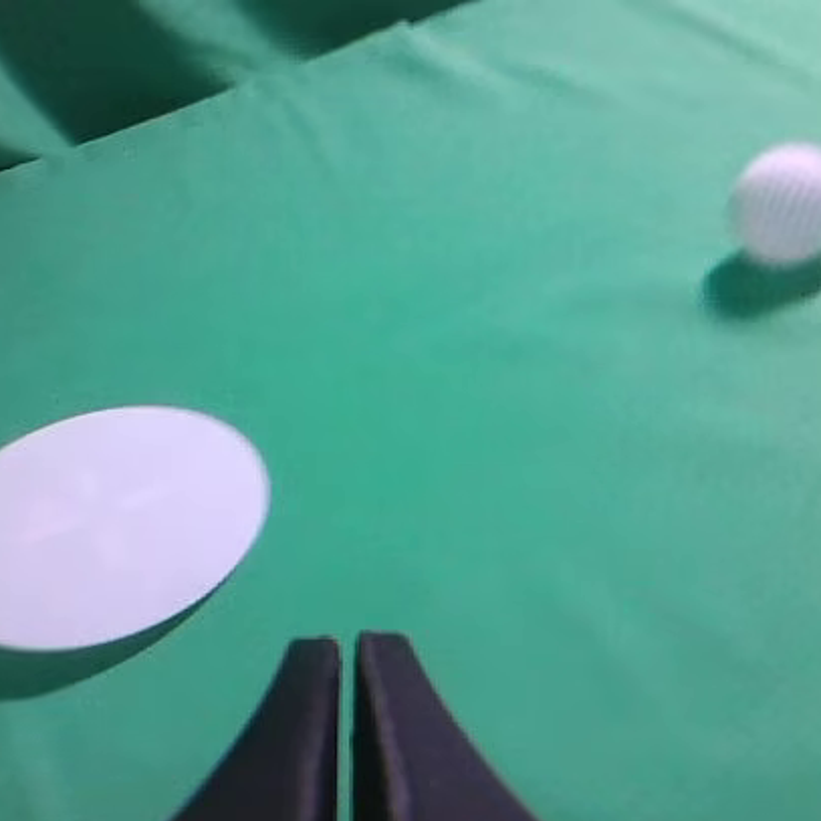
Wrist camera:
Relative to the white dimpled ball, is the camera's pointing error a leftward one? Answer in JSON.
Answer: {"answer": "yes"}
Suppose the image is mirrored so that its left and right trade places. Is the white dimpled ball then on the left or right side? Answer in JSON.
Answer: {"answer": "left"}
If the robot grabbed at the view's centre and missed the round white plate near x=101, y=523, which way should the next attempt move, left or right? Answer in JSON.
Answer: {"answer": "left"}
